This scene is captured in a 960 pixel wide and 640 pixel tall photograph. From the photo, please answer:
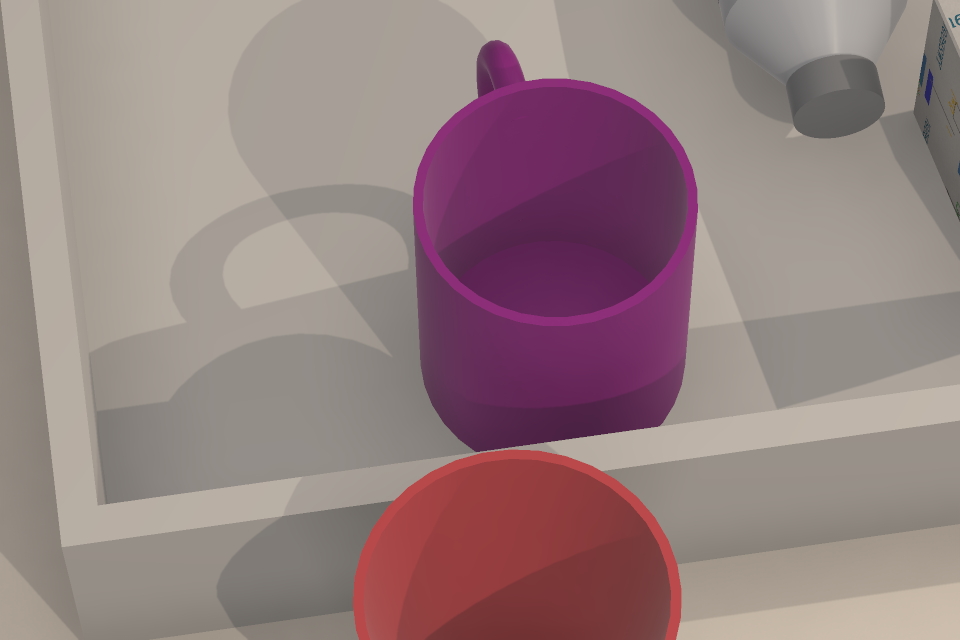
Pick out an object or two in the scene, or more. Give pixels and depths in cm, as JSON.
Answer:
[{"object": "mug", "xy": [552, 245], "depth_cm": 126.4}]

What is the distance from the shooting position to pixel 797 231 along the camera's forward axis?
50.02 inches

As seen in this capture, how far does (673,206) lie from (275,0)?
7.44 inches

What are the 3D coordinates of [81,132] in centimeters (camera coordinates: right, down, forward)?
(-13.2, -6.2, 129.1)

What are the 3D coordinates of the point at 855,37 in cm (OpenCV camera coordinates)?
(12.0, -9.0, 125.2)

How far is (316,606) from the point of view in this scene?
47.45 inches

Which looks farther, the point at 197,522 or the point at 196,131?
the point at 196,131

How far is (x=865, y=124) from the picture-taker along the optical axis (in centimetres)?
126.5

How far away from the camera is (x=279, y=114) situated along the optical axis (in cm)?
129.3

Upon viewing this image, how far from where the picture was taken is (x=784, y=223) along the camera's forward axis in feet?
4.173

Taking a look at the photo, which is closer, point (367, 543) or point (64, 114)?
point (367, 543)

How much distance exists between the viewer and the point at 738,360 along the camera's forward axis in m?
1.249

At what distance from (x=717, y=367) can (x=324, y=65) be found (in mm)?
171

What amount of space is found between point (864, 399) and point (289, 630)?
19.4 cm

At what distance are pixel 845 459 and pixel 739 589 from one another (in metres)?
0.068

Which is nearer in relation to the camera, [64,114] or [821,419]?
[821,419]

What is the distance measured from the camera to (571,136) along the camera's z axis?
120.6 centimetres

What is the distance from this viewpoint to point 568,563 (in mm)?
1152
